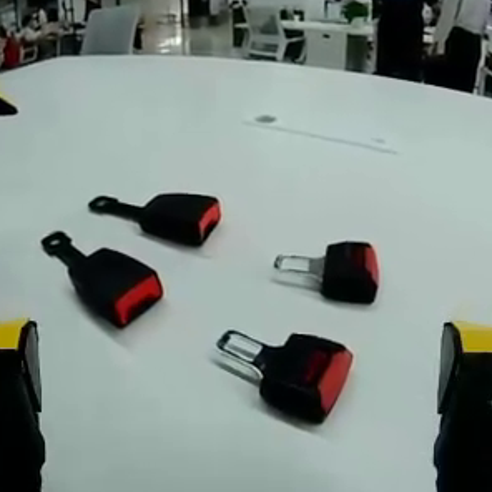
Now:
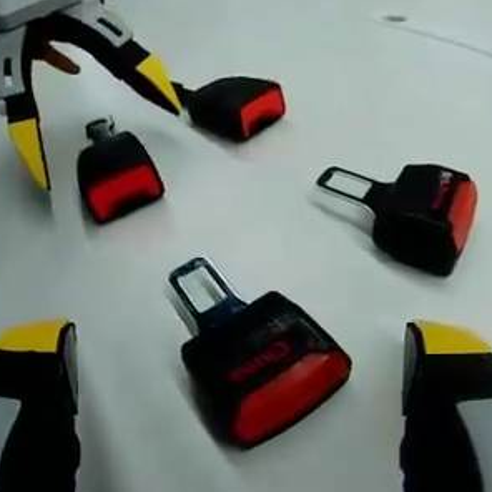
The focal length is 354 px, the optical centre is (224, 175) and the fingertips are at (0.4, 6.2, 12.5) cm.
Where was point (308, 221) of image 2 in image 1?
[276, 292]
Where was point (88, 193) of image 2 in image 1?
[113, 306]
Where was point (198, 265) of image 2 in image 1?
[231, 334]
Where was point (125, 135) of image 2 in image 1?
[106, 252]
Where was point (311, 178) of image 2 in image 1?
[268, 264]
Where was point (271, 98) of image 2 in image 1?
[213, 210]
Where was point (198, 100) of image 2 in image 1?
[145, 214]
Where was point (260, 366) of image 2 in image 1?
[316, 369]
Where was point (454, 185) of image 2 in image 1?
[362, 251]
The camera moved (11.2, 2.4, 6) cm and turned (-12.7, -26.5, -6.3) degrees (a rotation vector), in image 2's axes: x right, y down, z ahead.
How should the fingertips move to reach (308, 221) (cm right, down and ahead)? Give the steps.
In image 1: (276, 292)
Lens distortion: small
Without the rotation = (276, 292) rotated by (12.7, 26.5, 6.3) degrees = (450, 238)
Parallax in x = 450 − 308 = 142 px
Pixels from centre = 450 − 224 = 226 px
Depth = (focal length × move right − pixels from centre × move ahead) / parallax = (354 × 11.2 − 226 × 6) / 142 = (3964.8 − 1356) / 142 = 2608.8 / 142 = 18.4 cm
Right of the camera = (x − centre x) × depth / focal length = (308 − 224) × 18.4 / 354 = 4.4 cm
Down from the camera = (y − centre y) × depth / focal length = (221 − 175) × 18.4 / 354 = 2.4 cm
Offset = (right, down, depth) − fingertips = (4.4, 2.4, 18.4) − (0.4, 6.2, 12.5) = (4.0, -3.8, 5.9) cm
Is that point where the fingertips would close? no
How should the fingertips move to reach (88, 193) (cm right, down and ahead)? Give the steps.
In image 1: (113, 306)
Lens distortion: significant, but it mostly cancels in the depth
Without the rotation = (113, 306) rotated by (12.7, 26.5, 6.3) degrees = (274, 215)
Parallax in x = 274 − 88 = 186 px
Pixels from centre = 274 − 224 = 50 px
Depth = (focal length × move right − pixels from centre × move ahead) / parallax = (354 × 11.2 − 50 × 6) / 186 = (3964.8 − 300) / 186 = 3664.8 / 186 = 19.7 cm
Right of the camera ≈ -8.0 cm
Down from the camera ≈ 1.0 cm
Offset = (right, down, depth) − fingertips = (-8.0, 1.0, 19.7) − (0.4, 6.2, 12.5) = (-8.4, -5.2, 7.2) cm
Is that point where the fingertips would close? no
